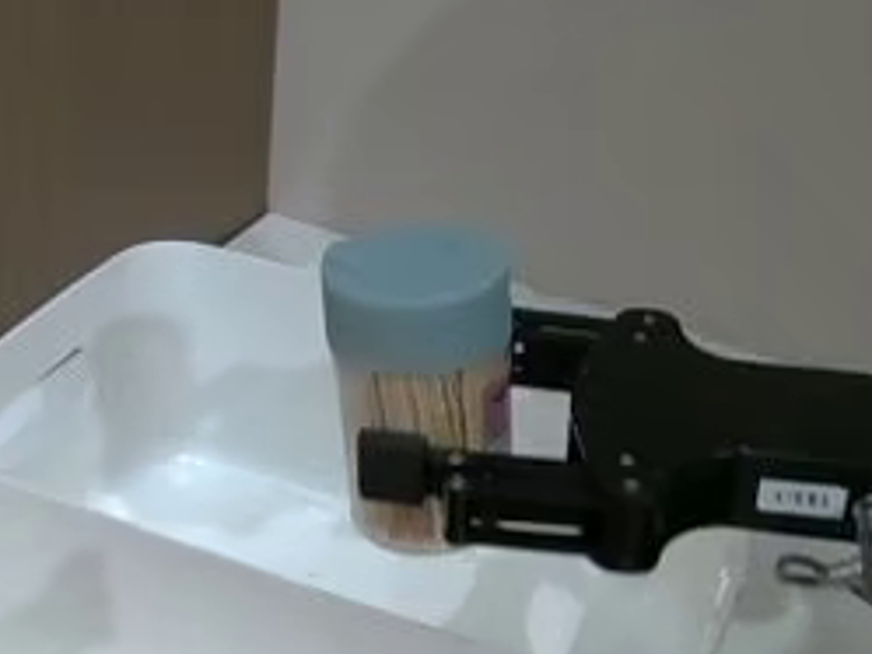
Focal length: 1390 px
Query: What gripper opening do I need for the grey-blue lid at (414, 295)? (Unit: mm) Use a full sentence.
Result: The breadth of the grey-blue lid at (414, 295) is about 47 millimetres.
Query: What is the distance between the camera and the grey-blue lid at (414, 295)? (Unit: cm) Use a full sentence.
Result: The estimated depth of the grey-blue lid at (414, 295) from the camera is 34.7 centimetres.
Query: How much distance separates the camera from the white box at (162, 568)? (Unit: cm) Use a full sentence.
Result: The white box at (162, 568) lies at roughly 46.9 centimetres from the camera.
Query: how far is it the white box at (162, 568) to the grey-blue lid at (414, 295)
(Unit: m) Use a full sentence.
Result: distance from the white box at (162, 568) to the grey-blue lid at (414, 295) is roughly 0.172 metres
